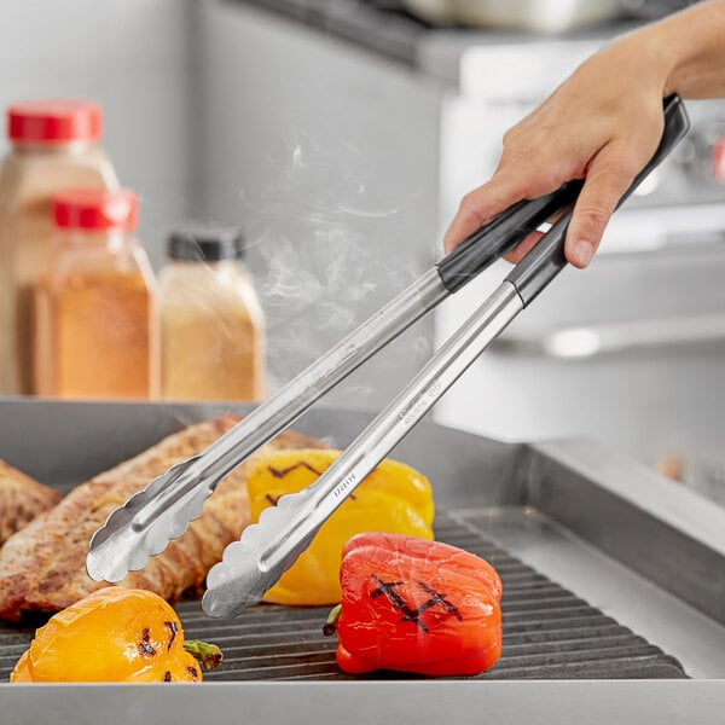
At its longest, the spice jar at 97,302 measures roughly 13.9 centimeters.
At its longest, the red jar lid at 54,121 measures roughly 6.5 centimeters.
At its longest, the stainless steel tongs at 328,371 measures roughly 37.4 centimeters.
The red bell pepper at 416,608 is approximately 8.2 centimeters in width.
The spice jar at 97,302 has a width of 7.9 centimeters.
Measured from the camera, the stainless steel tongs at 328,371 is 118.2 centimeters away.
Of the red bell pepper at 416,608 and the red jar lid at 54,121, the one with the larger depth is the red jar lid.
